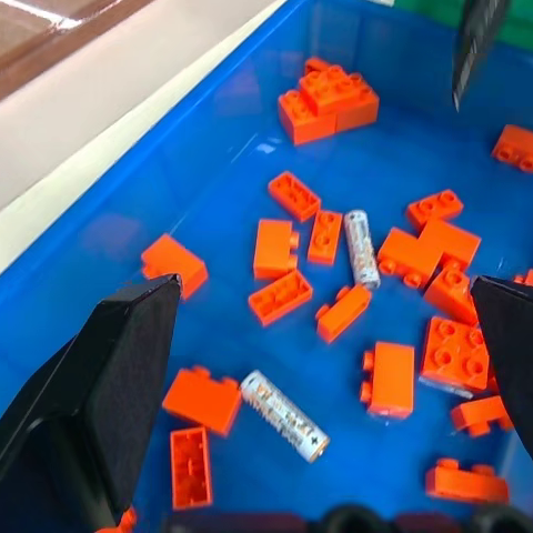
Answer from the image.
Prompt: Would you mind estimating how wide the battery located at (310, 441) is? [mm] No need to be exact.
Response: 13 millimeters

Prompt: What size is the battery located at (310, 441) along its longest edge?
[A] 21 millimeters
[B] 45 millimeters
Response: [B]

